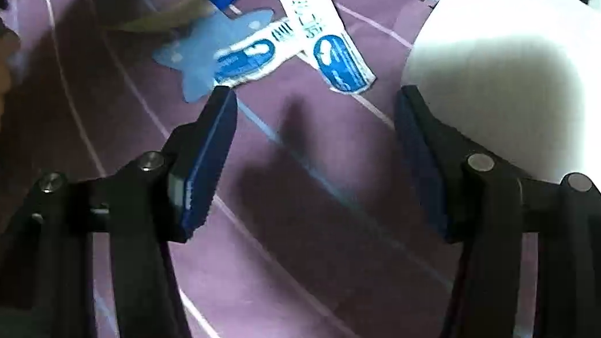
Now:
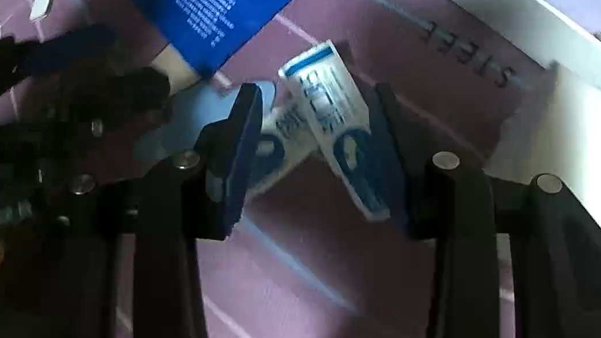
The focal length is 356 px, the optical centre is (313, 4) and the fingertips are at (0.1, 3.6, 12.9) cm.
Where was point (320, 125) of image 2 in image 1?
[305, 33]
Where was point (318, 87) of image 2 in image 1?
[305, 7]
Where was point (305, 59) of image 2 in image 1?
out of view
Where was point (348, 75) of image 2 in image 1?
out of view
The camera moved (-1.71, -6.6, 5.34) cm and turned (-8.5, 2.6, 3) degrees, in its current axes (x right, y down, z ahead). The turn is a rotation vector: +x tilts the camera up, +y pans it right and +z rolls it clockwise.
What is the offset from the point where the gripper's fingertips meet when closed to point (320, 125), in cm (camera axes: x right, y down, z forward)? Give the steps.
Same point in image 1: (305, 33)
Lens distortion: small
Without the rotation = (305, 33) rotated by (8.5, -2.6, -3) degrees = (289, -19)
Disparity in y = -19 − 125 = -144 px
Pixels from centre = -19 − 4 = -23 px
Depth = (focal length × move down − pixels from centre × move ahead) ÷ disparity = (356 × (-6.6) − (-23) × 5.34) ÷ (-144) = (-2349.6 − (-122.82)) ÷ (-144) = -2226.78 ÷ (-144) = 15.5 cm
Right of the camera ≈ 0.3 cm
Down from the camera ≈ 5.5 cm
From the fingertips = (right, down, depth) − fingertips = (0.3, 5.5, 15.5) − (0.1, 3.6, 12.9) = (0.2, 1.9, 2.6) cm
Between the fingers? no
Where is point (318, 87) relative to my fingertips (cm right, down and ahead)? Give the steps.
Same point in image 1: (305, 7)
Lens distortion: small
Without the rotation = (305, 7) rotated by (8.5, -2.6, -3) degrees = (287, -45)
Disparity in y = -45 − 87 = -132 px
Pixels from centre = -45 − 4 = -49 px
Depth = (focal length × move down − pixels from centre × move ahead) ÷ disparity = (356 × (-6.6) − (-49) × 5.34) ÷ (-132) = (-2349.6 − (-261.66)) ÷ (-132) = -2087.94 ÷ (-132) = 15.8 cm
Right of the camera = (x − centre x) × depth ÷ focal length = (318 − 313) × 15.8 ÷ 356 = 0.2 cm
Down from the camera = (y − centre y) × depth ÷ focal length = (87 − 4) × 15.8 ÷ 356 = 3.7 cm
From the fingertips = (right, down, depth) − fingertips = (0.2, 3.7, 15.8) − (0.1, 3.6, 12.9) = (0.1, 0.1, 2.9) cm
Between the fingers? no
